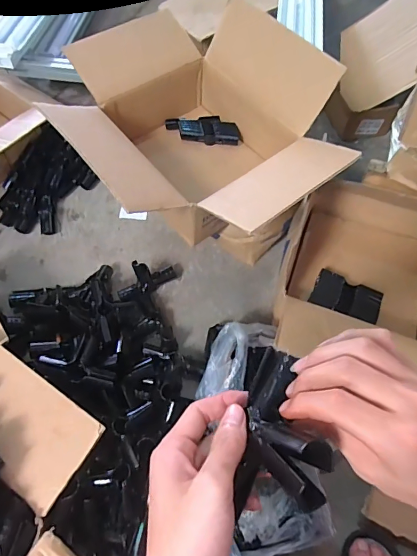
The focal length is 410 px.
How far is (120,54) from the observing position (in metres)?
0.79

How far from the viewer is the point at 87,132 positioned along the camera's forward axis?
687 millimetres

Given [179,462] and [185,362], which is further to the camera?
[185,362]

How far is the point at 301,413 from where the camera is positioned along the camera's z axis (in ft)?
0.90

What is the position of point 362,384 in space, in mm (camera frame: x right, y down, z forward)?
(97, 66, 260)

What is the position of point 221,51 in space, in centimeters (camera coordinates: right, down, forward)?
(2.6, -46.1, 82.3)

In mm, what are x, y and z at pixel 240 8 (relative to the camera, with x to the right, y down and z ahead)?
(59, -501, 749)

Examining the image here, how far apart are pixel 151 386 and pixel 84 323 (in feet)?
0.58

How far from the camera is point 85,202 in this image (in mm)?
1026

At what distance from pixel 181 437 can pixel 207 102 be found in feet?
2.82

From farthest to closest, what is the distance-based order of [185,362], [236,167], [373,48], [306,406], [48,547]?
[373,48] > [236,167] > [185,362] > [48,547] > [306,406]

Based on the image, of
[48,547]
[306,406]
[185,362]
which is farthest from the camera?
[185,362]

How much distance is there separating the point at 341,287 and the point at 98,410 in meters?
0.50

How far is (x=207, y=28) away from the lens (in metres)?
1.17

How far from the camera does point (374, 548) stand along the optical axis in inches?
25.53

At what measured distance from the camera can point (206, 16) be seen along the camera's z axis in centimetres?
119.3

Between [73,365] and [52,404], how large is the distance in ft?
0.27

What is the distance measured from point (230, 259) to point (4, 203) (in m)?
0.56

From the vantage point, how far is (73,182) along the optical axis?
1.03 meters

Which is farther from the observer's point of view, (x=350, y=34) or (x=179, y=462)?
(x=350, y=34)

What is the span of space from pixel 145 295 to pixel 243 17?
570 mm

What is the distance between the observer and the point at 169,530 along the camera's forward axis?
0.826ft

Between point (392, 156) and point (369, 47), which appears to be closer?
point (392, 156)
